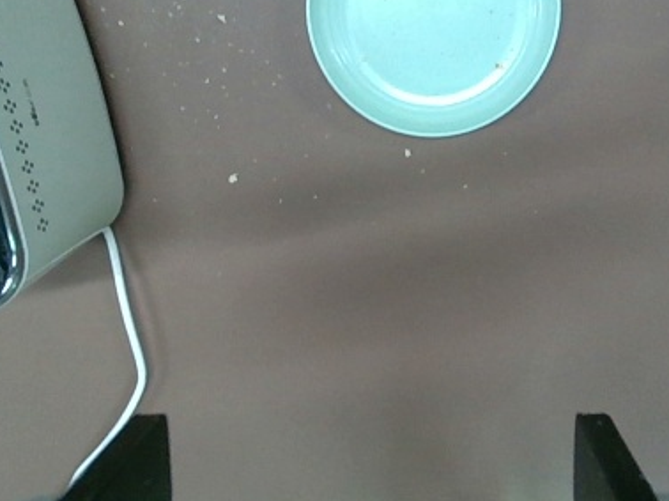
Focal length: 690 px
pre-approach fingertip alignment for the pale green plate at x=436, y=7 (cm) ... 2.4 to the right and 15.6 up
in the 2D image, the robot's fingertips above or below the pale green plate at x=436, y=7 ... below
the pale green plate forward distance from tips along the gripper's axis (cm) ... 40.2
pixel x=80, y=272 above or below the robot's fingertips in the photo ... above
